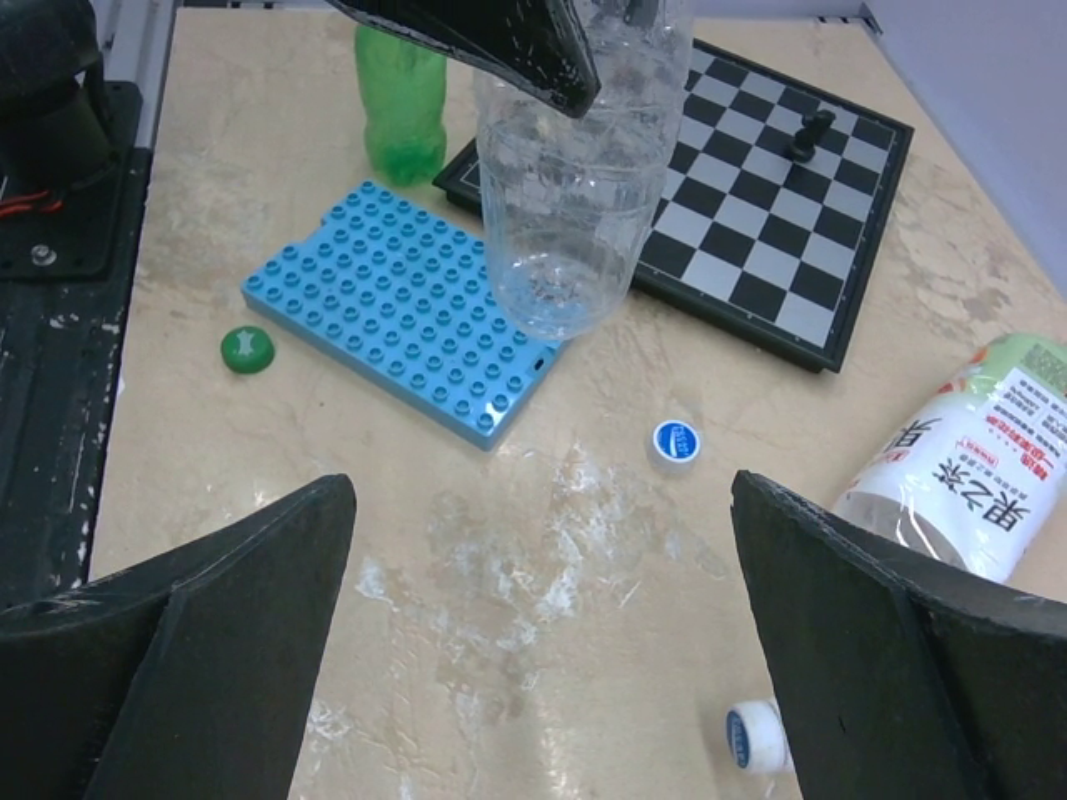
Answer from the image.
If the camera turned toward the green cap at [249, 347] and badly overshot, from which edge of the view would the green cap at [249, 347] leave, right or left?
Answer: right
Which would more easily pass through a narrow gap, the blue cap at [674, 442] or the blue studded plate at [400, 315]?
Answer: the blue cap
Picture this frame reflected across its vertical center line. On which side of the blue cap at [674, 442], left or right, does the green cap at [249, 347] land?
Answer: right
